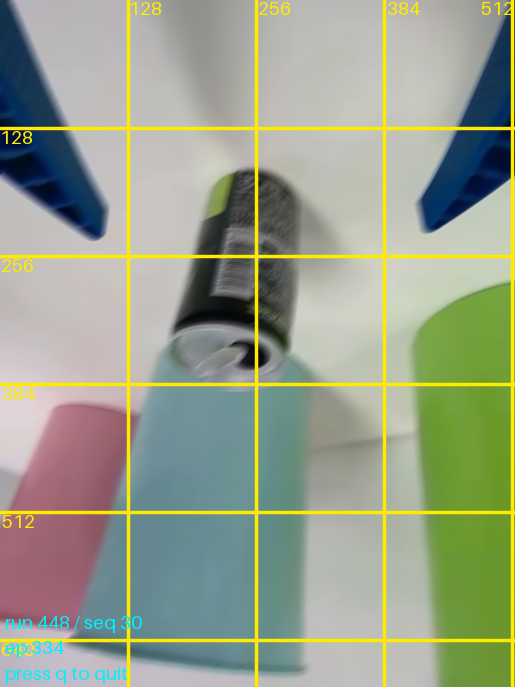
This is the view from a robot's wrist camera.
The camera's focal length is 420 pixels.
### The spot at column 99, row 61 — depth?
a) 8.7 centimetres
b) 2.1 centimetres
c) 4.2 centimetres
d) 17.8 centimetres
d

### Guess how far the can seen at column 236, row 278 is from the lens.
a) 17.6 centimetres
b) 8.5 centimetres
a

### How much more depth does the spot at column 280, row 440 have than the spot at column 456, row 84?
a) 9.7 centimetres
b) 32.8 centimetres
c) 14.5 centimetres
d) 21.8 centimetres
c

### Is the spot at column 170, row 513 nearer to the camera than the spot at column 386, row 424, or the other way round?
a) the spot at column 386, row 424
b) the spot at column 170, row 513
b

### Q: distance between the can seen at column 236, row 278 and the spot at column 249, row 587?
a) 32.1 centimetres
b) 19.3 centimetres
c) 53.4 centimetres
b

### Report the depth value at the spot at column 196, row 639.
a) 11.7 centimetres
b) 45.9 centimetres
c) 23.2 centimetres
c

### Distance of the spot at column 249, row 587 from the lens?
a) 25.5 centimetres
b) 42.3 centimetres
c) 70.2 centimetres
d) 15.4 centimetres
a

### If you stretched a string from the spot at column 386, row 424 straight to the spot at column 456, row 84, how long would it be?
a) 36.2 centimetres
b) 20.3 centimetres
a

